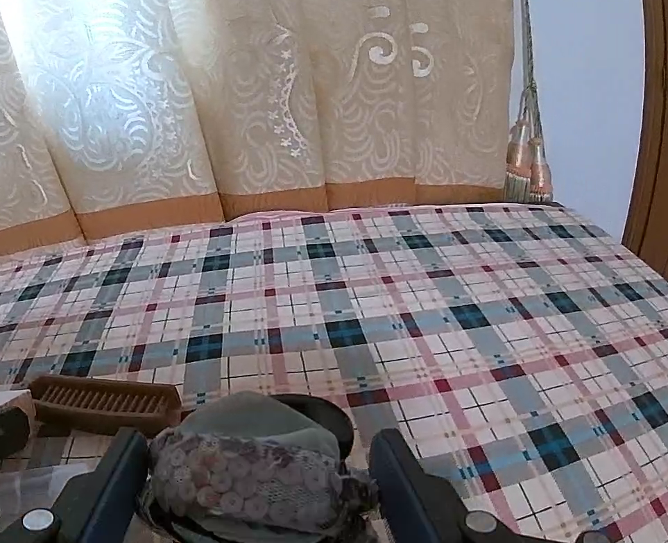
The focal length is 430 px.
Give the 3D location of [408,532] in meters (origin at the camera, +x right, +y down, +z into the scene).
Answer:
(0.018, 0.054, 0.077)

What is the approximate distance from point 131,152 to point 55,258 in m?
0.129

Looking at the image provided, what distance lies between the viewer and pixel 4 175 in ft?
1.024

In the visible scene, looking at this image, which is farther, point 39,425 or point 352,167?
point 352,167

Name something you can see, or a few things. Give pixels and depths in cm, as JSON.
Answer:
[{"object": "hat", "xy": [252, 485], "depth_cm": 7.9}]

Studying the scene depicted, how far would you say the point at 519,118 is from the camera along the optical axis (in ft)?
1.478

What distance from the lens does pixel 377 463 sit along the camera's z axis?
10.0 cm

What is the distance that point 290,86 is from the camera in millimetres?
350

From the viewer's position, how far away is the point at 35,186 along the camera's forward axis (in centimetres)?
33.3

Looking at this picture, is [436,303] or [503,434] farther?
[436,303]

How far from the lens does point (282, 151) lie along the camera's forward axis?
0.381 metres

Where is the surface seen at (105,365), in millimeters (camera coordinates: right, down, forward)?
(-135, 54, 223)

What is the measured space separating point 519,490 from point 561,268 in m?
0.225

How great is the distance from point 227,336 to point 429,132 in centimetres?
28.1

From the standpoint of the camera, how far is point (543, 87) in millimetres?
446

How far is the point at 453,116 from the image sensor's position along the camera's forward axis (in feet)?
1.287

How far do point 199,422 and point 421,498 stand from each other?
52mm

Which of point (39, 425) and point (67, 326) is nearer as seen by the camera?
point (39, 425)
